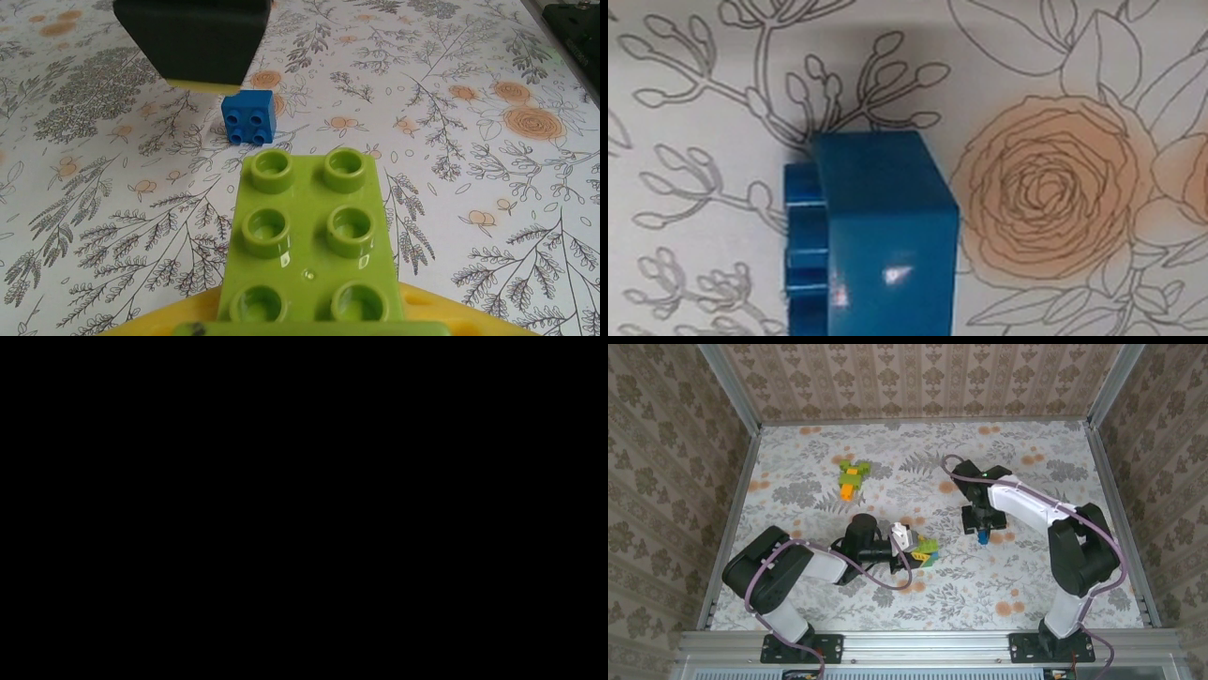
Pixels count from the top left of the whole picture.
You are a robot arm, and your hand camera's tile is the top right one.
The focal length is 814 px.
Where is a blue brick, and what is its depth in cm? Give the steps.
Location: (874, 260)
Endpoints: (787, 262), (955, 262)
Size in pixels = 955 - 787 = 168 px
Physical size ≈ 2.6 cm
Depth = focal length * physical size / size in pixels = 814 * 2.6 / 168 = 12.6 cm
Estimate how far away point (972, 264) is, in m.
0.156
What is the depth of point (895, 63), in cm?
14.1
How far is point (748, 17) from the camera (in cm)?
13.5
